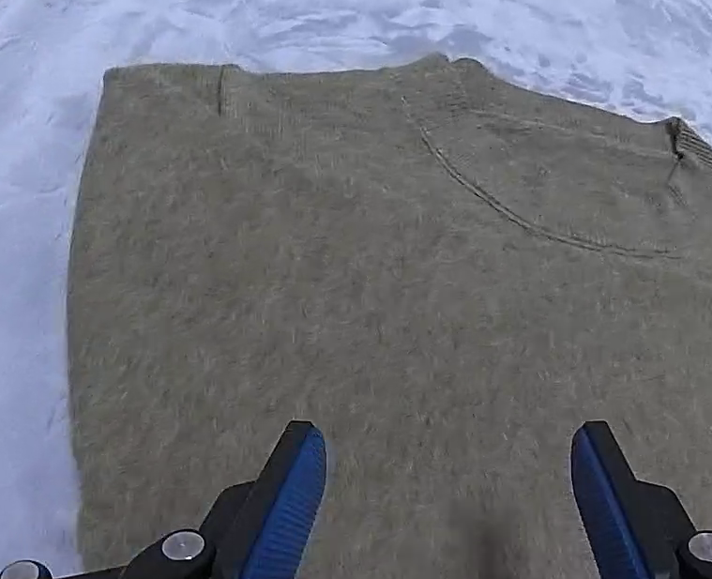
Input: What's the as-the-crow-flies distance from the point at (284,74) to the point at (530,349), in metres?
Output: 0.141 m
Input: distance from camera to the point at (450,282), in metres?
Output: 0.193 m
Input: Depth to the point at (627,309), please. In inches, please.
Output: 8.0 in
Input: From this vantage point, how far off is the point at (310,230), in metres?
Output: 0.190 m
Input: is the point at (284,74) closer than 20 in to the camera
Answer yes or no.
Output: Yes
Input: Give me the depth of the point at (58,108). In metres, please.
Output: 0.192 m
